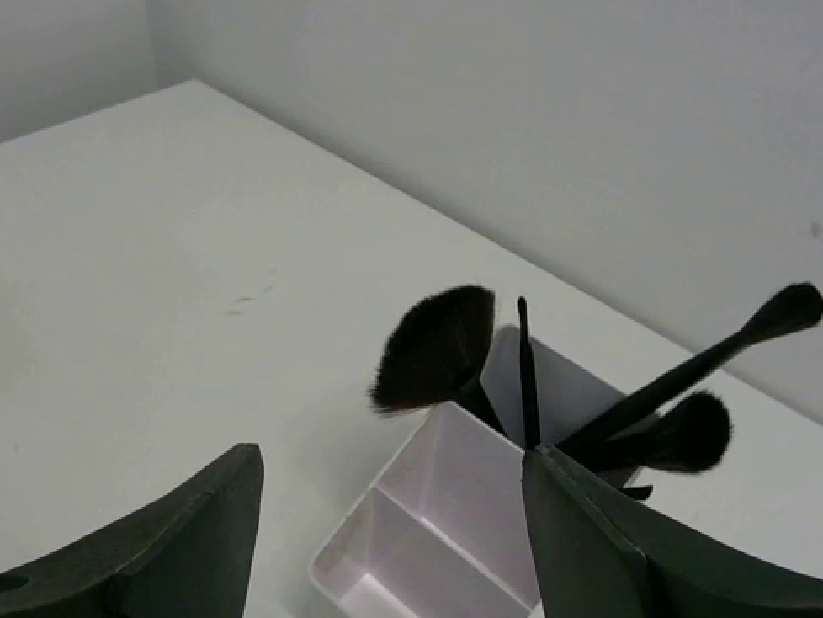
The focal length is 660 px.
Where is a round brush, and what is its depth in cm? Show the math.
Position in the image: (793, 310)
Edge pixels: (585, 425), (820, 295)
Apparent size = √((820 - 585)² + (425 - 295)²) = 269 px
Physical size ≈ 11.1 cm
Distance from the camera = focal length · physical size / apparent size = 660 · 11.1 / 269 = 27.2 cm
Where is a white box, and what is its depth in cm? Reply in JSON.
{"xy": [423, 605], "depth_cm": 34.8}
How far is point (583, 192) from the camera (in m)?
0.534
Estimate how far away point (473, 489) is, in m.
0.349
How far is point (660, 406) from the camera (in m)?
0.297
